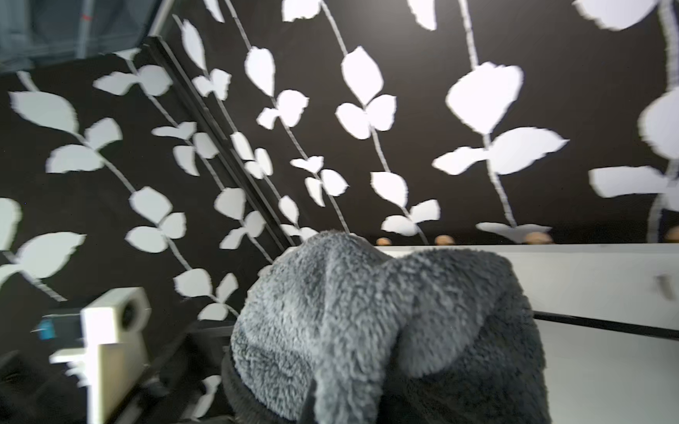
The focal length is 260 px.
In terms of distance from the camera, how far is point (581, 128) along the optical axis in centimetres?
37.4

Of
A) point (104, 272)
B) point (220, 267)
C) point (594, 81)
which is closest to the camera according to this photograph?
point (594, 81)

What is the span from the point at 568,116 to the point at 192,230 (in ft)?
2.869

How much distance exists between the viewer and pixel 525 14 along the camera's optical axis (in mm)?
338

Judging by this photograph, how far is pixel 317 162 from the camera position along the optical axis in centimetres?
68.3

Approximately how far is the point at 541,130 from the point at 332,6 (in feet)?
1.285

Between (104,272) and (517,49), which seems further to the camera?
(104,272)

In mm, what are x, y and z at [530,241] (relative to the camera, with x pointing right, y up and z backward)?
(374, -53, -507)

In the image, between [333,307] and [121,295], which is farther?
[121,295]

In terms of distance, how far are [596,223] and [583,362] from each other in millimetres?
275

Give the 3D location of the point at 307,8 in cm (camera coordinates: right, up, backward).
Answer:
(-5.8, 34.5, -47.3)

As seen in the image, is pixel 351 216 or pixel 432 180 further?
pixel 351 216

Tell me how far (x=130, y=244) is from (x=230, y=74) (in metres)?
0.472

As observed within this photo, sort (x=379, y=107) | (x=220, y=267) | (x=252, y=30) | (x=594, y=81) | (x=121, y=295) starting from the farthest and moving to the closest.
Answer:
(x=220, y=267), (x=252, y=30), (x=379, y=107), (x=594, y=81), (x=121, y=295)

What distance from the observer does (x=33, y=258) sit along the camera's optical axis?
21.44 inches

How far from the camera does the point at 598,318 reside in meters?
0.262

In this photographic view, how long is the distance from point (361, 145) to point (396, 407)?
549mm

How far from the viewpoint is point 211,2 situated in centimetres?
57.5

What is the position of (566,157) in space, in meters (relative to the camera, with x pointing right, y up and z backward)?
(0.354, 0.080, -0.402)

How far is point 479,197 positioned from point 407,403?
0.518 metres

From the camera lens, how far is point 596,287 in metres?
0.244

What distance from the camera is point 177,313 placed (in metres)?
0.715

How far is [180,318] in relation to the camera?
720 millimetres
